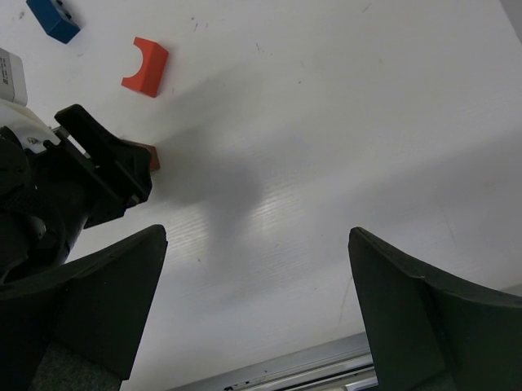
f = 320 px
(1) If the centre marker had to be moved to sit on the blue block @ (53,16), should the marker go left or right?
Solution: Left
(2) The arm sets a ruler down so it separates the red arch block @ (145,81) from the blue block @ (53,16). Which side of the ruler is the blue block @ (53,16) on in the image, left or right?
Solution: Left
